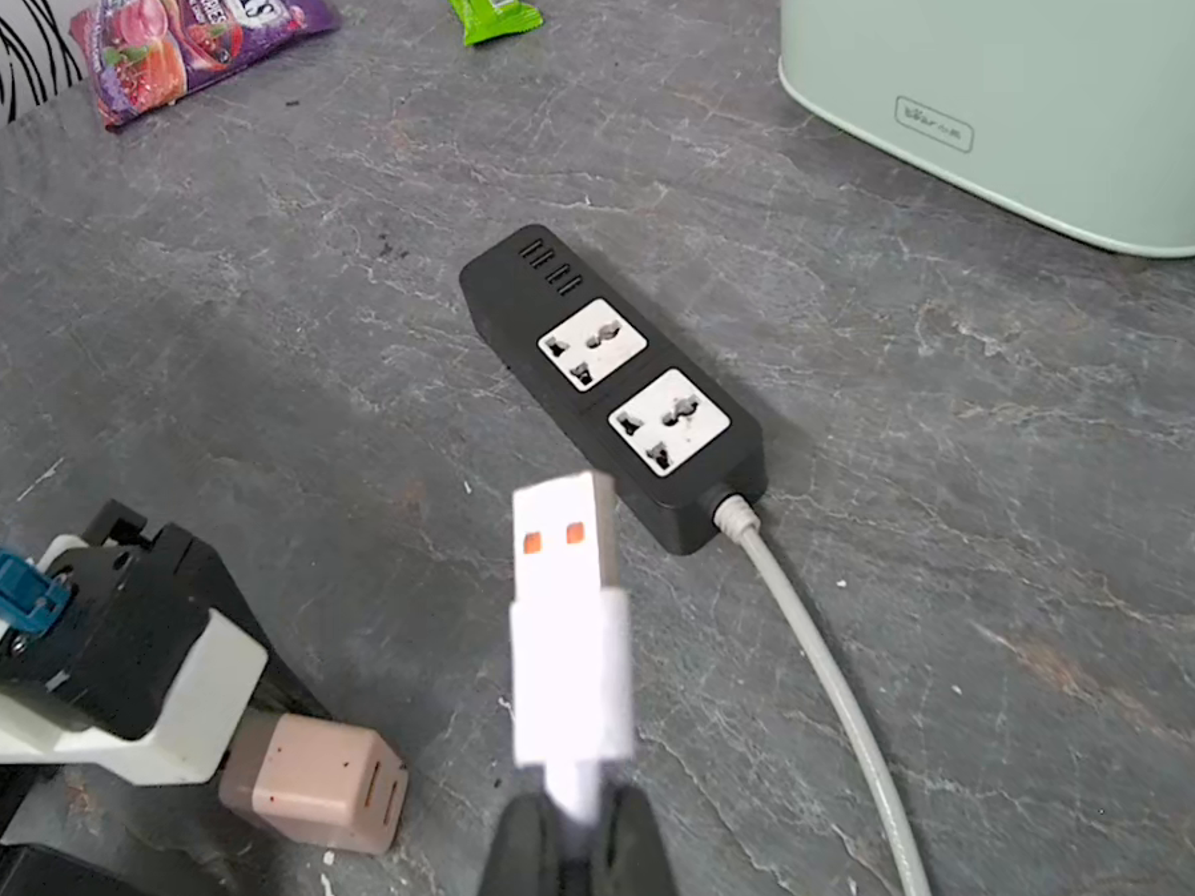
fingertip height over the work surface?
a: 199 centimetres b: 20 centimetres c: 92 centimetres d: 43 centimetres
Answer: b
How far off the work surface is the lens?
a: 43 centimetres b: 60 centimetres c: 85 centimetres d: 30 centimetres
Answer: d
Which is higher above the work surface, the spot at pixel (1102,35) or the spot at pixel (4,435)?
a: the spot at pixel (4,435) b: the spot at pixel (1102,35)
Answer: b
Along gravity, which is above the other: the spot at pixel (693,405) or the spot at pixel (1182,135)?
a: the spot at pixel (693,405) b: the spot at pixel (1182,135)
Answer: b
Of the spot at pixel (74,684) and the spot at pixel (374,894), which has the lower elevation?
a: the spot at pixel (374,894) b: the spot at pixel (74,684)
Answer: a
